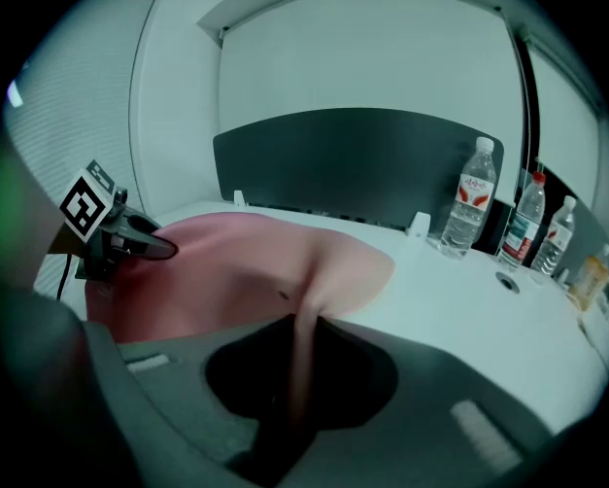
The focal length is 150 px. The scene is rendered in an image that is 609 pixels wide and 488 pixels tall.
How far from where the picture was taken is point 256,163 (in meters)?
0.380

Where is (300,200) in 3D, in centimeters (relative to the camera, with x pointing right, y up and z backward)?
(-1.1, 11.6, -38.5)

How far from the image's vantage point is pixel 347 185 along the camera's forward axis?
31.0 centimetres

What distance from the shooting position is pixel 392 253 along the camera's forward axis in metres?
0.238

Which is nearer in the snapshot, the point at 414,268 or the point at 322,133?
the point at 414,268

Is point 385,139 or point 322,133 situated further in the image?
point 322,133

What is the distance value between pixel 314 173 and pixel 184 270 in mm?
326

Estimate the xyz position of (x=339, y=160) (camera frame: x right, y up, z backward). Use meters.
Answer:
(0.076, 0.180, -0.289)

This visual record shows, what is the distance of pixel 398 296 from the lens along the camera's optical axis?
158 millimetres

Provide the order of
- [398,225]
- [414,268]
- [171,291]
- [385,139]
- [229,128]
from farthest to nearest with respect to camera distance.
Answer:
[229,128] → [398,225] → [385,139] → [414,268] → [171,291]

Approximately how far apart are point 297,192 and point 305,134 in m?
0.145

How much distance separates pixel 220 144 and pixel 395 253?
0.585m

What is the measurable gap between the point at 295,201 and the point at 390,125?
284mm

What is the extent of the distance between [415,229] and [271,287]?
1.030ft

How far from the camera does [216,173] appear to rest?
68.5 cm

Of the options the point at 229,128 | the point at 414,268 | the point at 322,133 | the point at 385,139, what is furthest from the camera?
the point at 229,128

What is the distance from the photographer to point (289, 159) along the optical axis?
13.21 inches

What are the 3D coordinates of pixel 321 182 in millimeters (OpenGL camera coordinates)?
(41, 147, -333)

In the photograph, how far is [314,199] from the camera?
36.6 cm

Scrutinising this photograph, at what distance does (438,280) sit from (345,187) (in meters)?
0.258

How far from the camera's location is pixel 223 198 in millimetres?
520

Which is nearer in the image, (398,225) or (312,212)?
(398,225)

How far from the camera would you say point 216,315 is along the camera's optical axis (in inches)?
5.54
